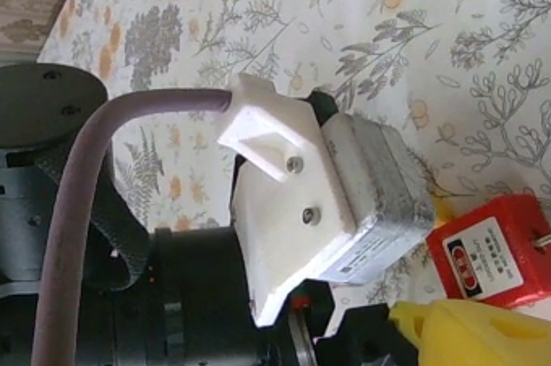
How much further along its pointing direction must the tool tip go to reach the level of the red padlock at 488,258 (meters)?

0.126 m

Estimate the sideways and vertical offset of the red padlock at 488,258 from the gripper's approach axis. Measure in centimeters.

Right 12.0 cm; down 9.3 cm

